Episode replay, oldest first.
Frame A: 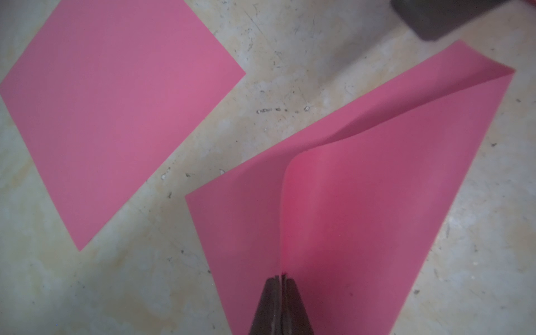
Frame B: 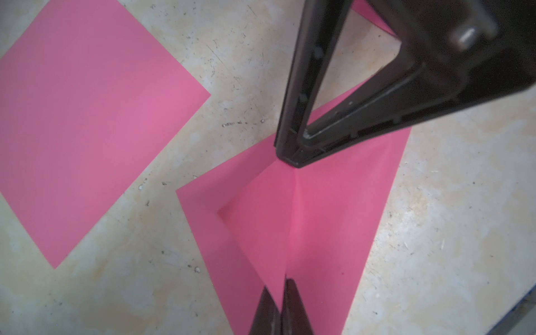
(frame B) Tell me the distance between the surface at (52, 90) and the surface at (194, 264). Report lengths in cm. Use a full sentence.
The distance separating the surface at (52, 90) and the surface at (194, 264) is roughly 19 centimeters.

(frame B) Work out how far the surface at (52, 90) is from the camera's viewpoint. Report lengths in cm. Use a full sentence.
Along the camera's viewing axis, the surface at (52, 90) is 16 centimeters out.

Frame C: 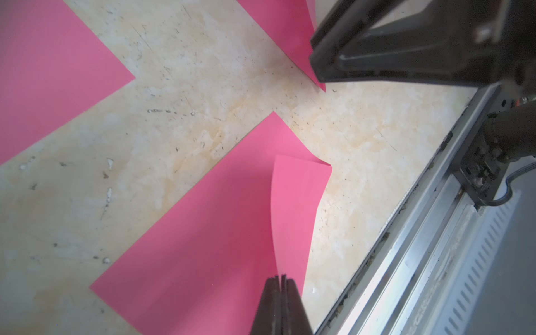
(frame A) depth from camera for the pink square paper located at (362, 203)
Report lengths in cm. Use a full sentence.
The range from the camera to the pink square paper located at (362, 203) is 10 centimeters.

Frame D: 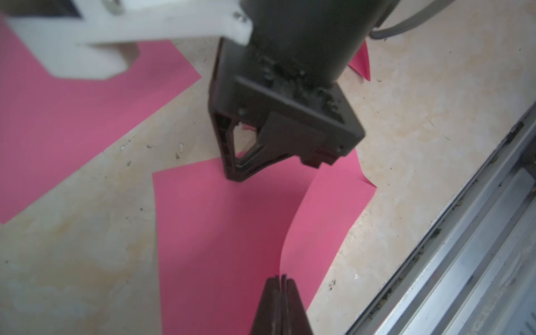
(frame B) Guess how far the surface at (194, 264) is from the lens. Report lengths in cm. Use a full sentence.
The camera is separated from the surface at (194, 264) by 14 centimeters.

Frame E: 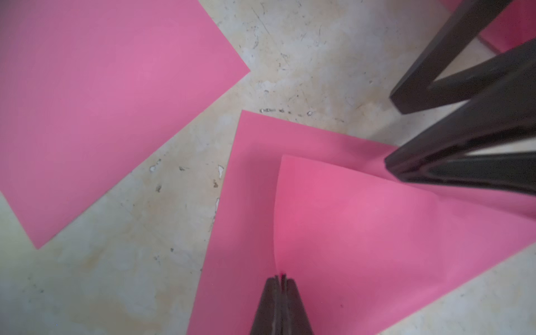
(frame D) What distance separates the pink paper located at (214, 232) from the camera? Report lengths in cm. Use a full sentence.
The camera is separated from the pink paper located at (214, 232) by 15 centimeters.

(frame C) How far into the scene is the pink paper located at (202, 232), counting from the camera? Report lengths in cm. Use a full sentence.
The camera depth at the pink paper located at (202, 232) is 14 centimeters.

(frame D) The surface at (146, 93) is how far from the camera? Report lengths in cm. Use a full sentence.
The camera is separated from the surface at (146, 93) by 17 centimeters.

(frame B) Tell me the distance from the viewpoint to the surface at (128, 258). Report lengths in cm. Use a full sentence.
The surface at (128, 258) lies at roughly 14 centimeters from the camera.

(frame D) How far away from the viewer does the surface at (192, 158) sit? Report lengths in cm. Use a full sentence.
The surface at (192, 158) has a depth from the camera of 16 centimeters.

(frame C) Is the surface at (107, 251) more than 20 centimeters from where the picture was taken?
No

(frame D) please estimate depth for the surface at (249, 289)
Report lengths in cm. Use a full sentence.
The estimated depth of the surface at (249, 289) from the camera is 14 centimeters.

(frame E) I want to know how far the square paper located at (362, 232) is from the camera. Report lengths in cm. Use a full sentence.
Looking through the camera, the square paper located at (362, 232) is about 11 centimeters away.

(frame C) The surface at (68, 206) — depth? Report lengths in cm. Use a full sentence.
The surface at (68, 206) has a depth from the camera of 12 centimeters.

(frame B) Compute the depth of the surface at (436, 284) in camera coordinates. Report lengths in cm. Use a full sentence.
Seen from the camera, the surface at (436, 284) lies at a depth of 12 centimeters.

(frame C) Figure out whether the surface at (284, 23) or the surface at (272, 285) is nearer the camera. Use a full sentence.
Between the surface at (272, 285) and the surface at (284, 23), the one more in the foreground is the surface at (272, 285).

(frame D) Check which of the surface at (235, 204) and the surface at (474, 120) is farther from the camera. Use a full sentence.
Of the surface at (235, 204) and the surface at (474, 120), the camera is farther from the surface at (474, 120).

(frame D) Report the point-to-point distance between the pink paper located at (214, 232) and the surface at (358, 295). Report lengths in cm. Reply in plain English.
Straight-line distance, the pink paper located at (214, 232) to the surface at (358, 295): 13 centimeters.

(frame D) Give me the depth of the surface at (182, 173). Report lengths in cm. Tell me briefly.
The surface at (182, 173) sits 16 centimeters from the camera.

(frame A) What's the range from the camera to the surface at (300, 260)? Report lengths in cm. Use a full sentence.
The z-distance from the camera to the surface at (300, 260) is 11 centimeters.

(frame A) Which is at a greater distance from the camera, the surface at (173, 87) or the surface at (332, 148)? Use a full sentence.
Comparing the surface at (332, 148) and the surface at (173, 87), the more distant object is the surface at (173, 87).

